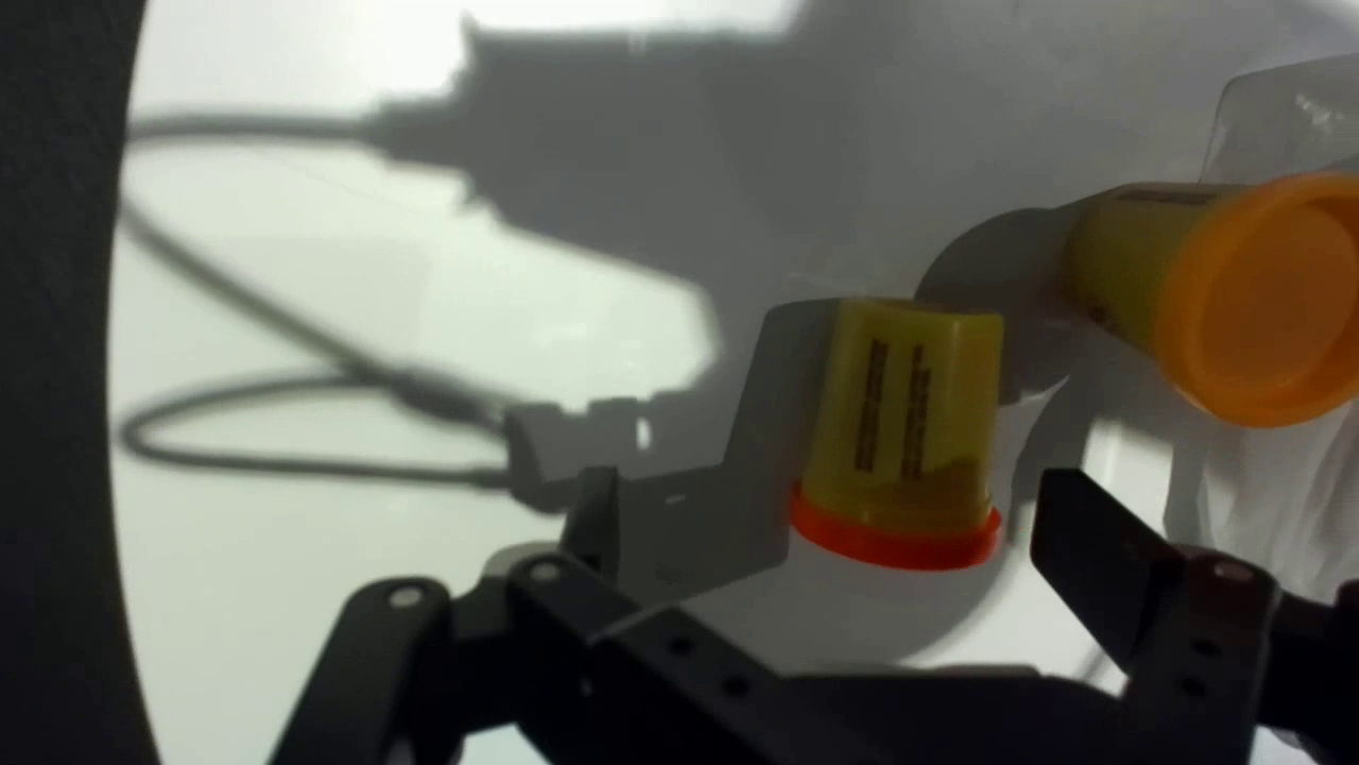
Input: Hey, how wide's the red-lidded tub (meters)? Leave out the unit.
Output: 0.039
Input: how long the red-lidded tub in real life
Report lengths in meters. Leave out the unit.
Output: 0.058
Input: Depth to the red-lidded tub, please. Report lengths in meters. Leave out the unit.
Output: 0.169
